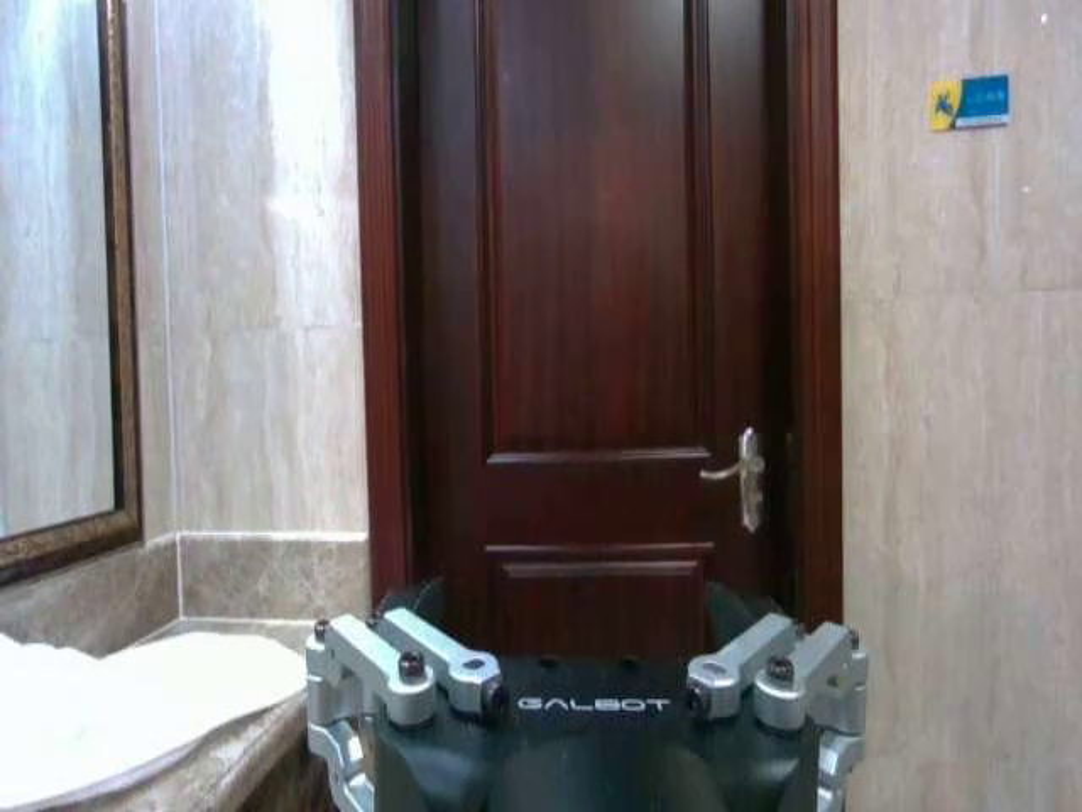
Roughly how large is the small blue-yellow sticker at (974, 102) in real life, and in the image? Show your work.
Real span ≈ 12.9 cm
Edges: (929, 107), (1010, 99)
Span in pixels = √((1010 − 929)² + (107 − 99)²) = 81 px
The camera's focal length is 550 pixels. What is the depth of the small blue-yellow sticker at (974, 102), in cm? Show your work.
Depth = focal length × real span ÷ span in pixels = 550 × 12.9 ÷ 81 = 87.6 cm
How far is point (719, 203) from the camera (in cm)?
104.9
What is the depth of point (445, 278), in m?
1.090
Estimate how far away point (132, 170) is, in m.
0.952
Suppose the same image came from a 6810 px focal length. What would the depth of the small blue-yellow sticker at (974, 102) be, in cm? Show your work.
Depth = focal length × real span ÷ span in pixels = 6810 × 12.9 ÷ 81 = 1084.6 cm
